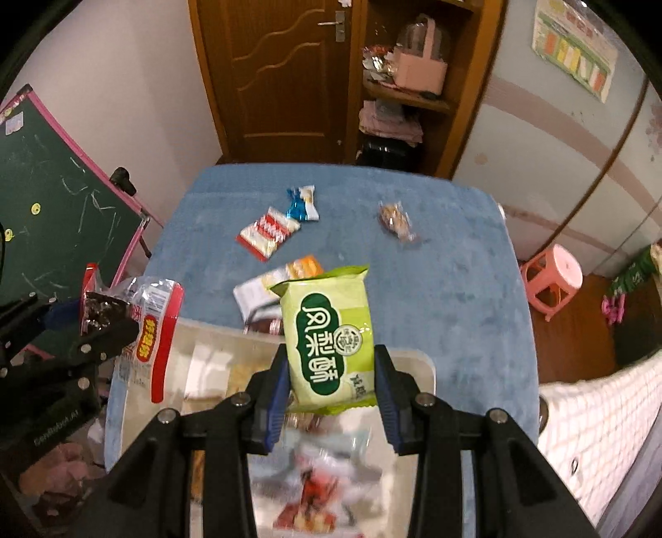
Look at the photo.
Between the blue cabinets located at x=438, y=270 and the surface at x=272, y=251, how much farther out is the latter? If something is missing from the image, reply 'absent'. absent
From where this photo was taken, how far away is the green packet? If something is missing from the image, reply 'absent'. 0.109 metres
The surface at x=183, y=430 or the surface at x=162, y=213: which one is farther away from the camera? The surface at x=162, y=213
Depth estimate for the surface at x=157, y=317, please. 0.134 metres
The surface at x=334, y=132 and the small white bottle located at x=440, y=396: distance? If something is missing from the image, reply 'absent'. absent
